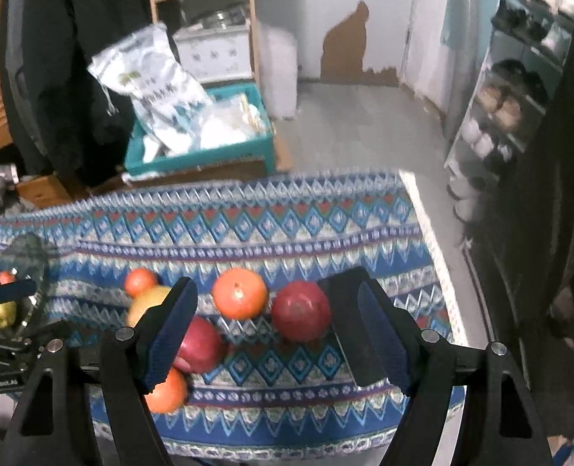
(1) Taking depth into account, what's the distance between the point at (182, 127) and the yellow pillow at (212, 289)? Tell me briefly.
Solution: This photo doesn't show any yellow pillow.
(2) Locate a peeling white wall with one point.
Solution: (352, 4)
